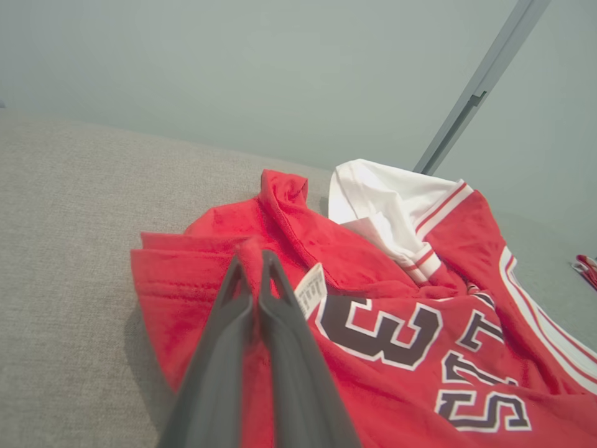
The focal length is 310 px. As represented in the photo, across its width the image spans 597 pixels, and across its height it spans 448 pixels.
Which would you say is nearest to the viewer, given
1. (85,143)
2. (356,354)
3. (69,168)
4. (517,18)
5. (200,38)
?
(356,354)

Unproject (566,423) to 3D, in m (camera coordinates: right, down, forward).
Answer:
(0.163, 0.121, 0.201)

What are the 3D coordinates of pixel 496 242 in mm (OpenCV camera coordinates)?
(172, 16, 292)

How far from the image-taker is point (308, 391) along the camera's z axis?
0.061 m

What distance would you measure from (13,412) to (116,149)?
242 mm

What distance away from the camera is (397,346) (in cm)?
19.0

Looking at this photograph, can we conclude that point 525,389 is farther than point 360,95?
No

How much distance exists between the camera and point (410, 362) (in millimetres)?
194

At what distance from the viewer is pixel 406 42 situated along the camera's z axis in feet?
2.039

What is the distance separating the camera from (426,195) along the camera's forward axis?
289 millimetres

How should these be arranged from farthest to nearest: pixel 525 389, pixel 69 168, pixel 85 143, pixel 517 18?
1. pixel 517 18
2. pixel 85 143
3. pixel 69 168
4. pixel 525 389

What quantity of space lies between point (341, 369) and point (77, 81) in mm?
669

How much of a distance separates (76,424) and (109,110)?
24.63 inches

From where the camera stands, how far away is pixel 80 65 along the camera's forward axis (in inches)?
20.19

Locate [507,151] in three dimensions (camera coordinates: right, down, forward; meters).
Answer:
(0.528, -0.185, 0.840)

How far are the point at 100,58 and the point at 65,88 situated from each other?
96mm

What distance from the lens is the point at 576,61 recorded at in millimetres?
711

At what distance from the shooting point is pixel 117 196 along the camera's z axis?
0.229 meters

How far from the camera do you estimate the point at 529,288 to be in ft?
1.125

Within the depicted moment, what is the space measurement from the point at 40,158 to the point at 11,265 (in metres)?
0.128

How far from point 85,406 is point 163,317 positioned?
51 millimetres

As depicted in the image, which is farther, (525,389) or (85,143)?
(85,143)

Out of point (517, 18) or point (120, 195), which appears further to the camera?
point (517, 18)
